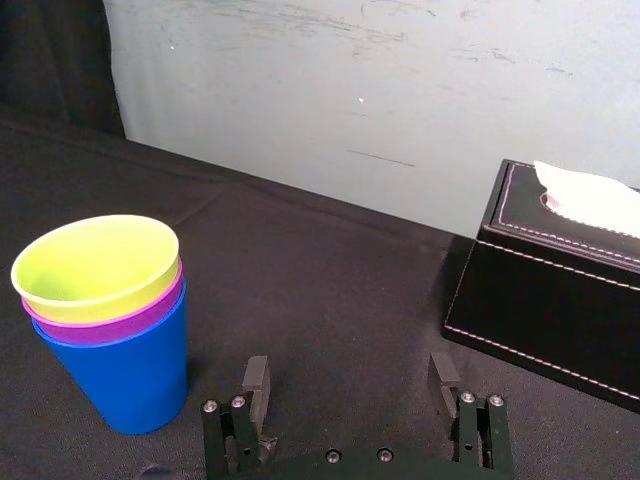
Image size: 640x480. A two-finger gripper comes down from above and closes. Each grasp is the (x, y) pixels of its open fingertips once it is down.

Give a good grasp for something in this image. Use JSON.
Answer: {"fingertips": [[4, 336], [203, 275]]}

